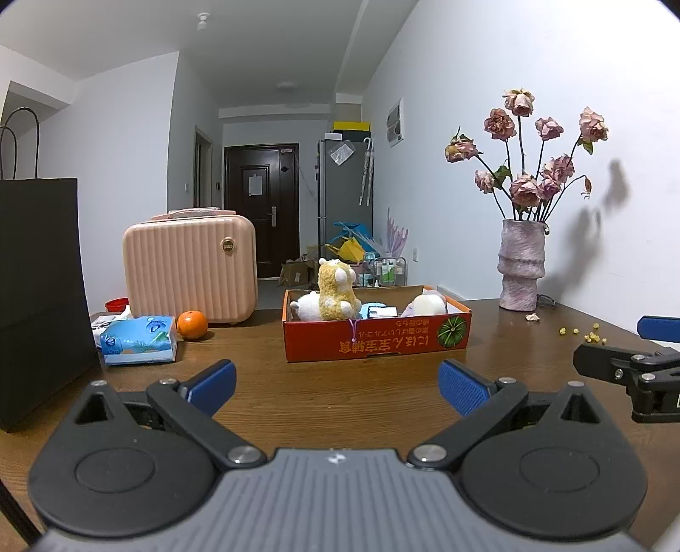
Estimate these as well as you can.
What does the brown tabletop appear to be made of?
Wood or a wood-like material
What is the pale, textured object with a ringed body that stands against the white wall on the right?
It is a vase holding flowers.
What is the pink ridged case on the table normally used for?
It is normally used for carrying personal belongings while travelling.
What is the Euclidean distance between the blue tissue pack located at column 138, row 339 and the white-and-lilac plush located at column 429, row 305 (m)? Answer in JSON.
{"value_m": 0.51}
